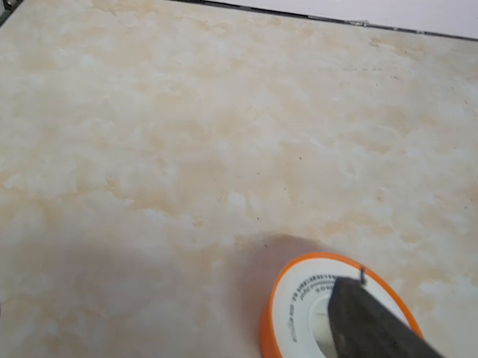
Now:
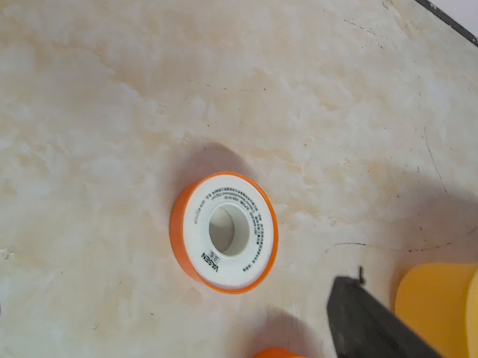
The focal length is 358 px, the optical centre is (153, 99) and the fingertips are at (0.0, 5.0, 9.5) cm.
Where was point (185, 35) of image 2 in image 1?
[194, 139]
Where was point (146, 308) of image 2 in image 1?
out of view
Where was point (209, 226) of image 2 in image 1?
[315, 337]
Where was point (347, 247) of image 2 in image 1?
out of view
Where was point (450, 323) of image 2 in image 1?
out of view
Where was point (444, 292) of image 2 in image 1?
out of view
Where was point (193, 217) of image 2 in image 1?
[287, 333]
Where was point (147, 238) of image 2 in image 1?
out of view
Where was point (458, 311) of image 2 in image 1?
out of view
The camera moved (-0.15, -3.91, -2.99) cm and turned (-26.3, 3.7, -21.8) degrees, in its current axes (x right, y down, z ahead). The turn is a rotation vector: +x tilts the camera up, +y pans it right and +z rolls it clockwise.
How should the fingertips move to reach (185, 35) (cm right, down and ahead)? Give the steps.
In image 1: (194, 139)
Lens distortion: small, but non-square pixels can throw off triangulation
Estimated depth ≈ 29.5 cm
Right of the camera ≈ 2.6 cm
Down from the camera ≈ -4.9 cm
From the fingertips = (right, down, depth) - fingertips = (2.6, -4.9, 29.5) - (0.0, 5.0, 9.5) = (2.6, -9.9, 20.0) cm
Between the fingers? no
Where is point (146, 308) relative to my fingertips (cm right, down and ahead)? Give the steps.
In image 1: out of view, so can't triangulate
Estimated depth ≈ 23.0 cm
Right of the camera ≈ -0.5 cm
Down from the camera ≈ 12.6 cm
From the fingertips = (right, down, depth) - fingertips = (-0.5, 12.6, 23.0) - (0.0, 5.0, 9.5) = (-0.5, 7.6, 13.5) cm
Between the fingers? no
